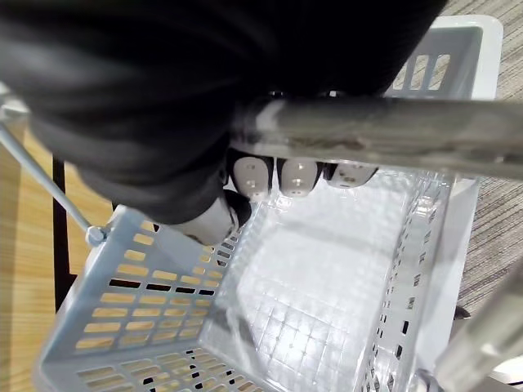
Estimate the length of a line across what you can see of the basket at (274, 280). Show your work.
Physical size ≈ 27.9 cm
Edge pixels: (77, 280), (459, 280)
Apparent size = 459 − 77 = 382 px
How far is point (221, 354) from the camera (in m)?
0.338
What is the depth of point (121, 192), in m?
0.066
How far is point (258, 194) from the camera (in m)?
0.103
